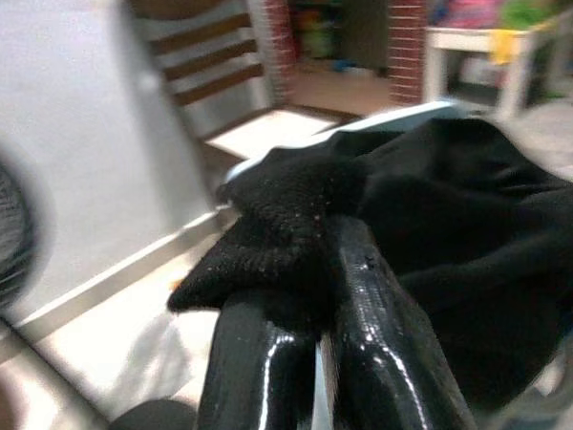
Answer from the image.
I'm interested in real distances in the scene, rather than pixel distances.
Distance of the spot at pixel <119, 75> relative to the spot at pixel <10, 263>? The distance is about 30.4 inches.
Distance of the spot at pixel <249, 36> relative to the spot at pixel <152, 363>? The distance is about 40.1 inches.
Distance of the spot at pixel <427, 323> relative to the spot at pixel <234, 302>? The distance is about 1.2 inches.
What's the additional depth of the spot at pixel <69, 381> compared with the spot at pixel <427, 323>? 24.1 inches.
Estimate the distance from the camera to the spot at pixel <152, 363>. It's about 40.7 inches away.
